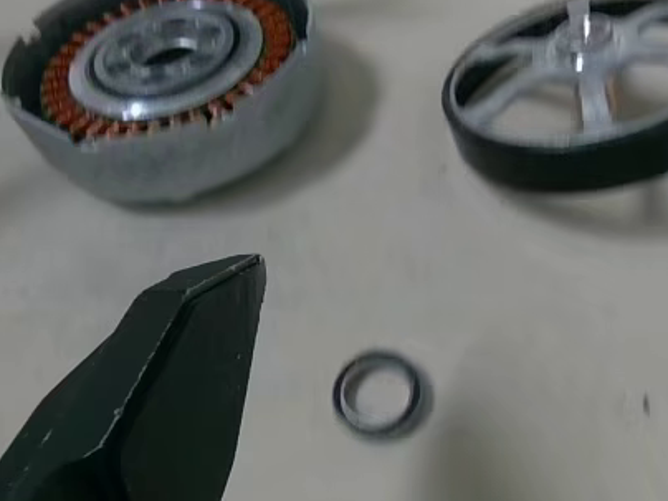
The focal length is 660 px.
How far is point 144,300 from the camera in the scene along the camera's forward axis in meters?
0.08

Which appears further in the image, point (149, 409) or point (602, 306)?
point (602, 306)

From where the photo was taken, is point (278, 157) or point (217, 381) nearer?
point (217, 381)

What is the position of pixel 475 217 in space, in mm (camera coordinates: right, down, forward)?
(39, -9, 174)

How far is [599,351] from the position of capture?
0.14 metres

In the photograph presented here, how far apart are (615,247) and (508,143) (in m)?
0.04

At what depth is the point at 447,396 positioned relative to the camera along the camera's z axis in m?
0.14

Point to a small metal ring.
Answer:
(381, 392)

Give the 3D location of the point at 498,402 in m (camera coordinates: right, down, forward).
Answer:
(0.036, 0.034, 0.142)

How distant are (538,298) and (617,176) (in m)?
0.04

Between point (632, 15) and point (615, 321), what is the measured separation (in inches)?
3.68

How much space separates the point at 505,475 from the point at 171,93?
0.443ft

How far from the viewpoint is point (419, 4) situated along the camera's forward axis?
236 millimetres

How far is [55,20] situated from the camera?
221mm

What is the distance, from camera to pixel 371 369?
153mm

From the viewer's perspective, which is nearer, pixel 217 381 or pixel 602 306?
pixel 217 381

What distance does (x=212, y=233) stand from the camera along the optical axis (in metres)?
0.19

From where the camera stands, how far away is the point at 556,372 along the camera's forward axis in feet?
0.47
